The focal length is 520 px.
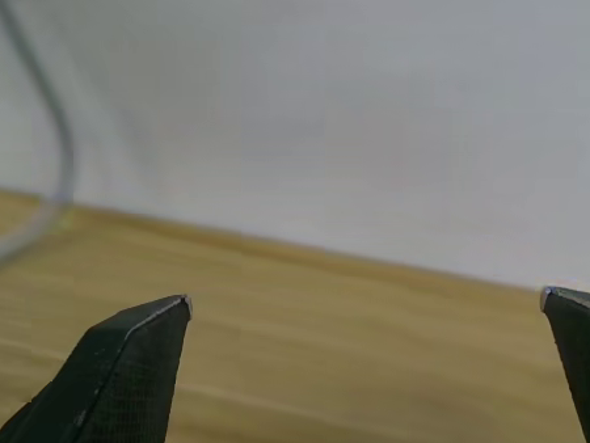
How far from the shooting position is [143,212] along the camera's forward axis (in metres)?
0.339

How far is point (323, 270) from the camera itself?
292mm

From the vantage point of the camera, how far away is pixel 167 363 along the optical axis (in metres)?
0.091

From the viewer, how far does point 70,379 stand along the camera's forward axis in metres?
0.068

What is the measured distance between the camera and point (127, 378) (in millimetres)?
73

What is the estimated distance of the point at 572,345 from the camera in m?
0.088

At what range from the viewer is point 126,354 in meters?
0.074
